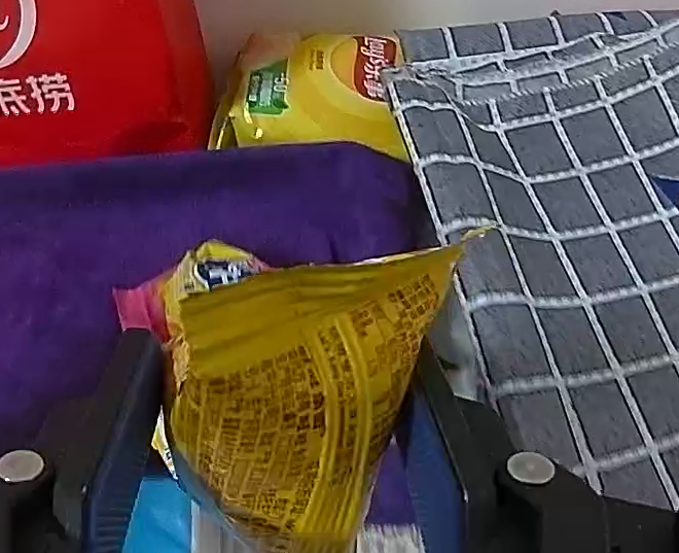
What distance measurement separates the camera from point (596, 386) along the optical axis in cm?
27.9

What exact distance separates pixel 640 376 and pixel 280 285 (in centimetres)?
25.0

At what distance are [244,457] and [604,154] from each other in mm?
337

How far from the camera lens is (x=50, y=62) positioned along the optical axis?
0.319 m

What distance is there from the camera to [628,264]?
1.072ft

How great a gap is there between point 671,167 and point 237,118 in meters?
0.278

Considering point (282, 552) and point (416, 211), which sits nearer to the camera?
point (282, 552)

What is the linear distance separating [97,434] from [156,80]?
0.294 meters

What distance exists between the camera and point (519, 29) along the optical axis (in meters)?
0.395

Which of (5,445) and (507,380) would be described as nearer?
(507,380)

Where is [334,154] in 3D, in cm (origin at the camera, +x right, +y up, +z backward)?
(-0.2, 7.2, -37.4)

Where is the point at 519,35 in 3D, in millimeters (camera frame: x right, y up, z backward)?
(124, 158, -393)

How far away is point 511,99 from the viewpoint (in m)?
0.378

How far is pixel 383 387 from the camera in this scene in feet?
0.328

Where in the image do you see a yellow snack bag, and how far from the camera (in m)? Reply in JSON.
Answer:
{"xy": [305, 392], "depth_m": 0.097}

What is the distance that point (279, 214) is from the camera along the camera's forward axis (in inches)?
14.85

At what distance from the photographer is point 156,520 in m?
0.220

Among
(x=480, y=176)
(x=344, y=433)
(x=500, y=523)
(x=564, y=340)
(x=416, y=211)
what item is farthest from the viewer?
(x=416, y=211)
